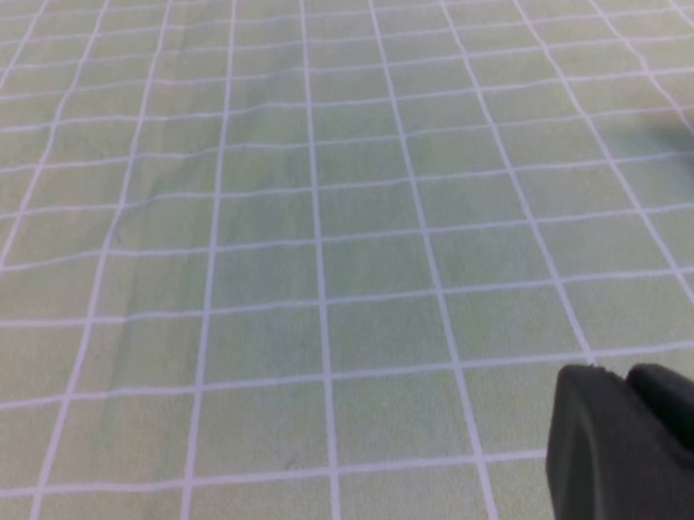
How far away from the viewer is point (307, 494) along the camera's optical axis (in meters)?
0.268

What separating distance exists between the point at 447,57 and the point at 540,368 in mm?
282

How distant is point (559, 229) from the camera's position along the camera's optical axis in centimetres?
37.1

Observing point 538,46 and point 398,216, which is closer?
point 398,216

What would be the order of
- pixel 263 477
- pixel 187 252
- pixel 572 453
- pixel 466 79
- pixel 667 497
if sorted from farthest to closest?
pixel 466 79 → pixel 187 252 → pixel 263 477 → pixel 572 453 → pixel 667 497

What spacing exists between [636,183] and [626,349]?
121 mm

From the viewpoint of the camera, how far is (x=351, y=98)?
479mm

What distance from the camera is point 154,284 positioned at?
0.353 meters

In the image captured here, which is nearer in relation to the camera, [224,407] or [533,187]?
[224,407]

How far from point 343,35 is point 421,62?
0.235 feet

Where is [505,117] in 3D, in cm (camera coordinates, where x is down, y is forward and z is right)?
(-8.6, 45.4, 9.5)

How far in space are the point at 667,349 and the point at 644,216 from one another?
89mm

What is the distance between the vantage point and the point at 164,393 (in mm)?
305

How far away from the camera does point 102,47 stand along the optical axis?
53.8 centimetres

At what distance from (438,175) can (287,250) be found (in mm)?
100

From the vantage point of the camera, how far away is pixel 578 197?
39.0 centimetres

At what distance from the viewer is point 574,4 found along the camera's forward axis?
22.49 inches

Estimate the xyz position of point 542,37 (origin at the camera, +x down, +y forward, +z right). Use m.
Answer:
(-0.157, 0.533, 0.137)

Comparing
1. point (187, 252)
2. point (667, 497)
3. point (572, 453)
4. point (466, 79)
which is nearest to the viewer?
point (667, 497)

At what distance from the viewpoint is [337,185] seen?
40.9cm

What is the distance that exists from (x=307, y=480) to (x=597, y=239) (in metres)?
0.187

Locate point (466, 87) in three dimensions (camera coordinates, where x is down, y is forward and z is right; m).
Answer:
(-0.111, 0.484, 0.077)

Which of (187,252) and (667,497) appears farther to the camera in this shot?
(187,252)
